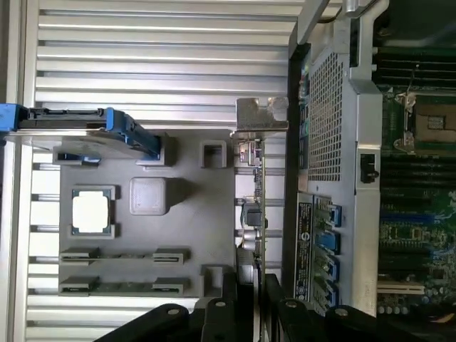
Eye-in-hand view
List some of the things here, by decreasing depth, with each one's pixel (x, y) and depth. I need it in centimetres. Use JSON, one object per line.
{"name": "gray plastic tray", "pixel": [199, 219], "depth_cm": 35.3}
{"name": "green computer motherboard", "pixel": [417, 266], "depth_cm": 33.4}
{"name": "silver computer case", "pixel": [345, 110], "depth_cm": 20.6}

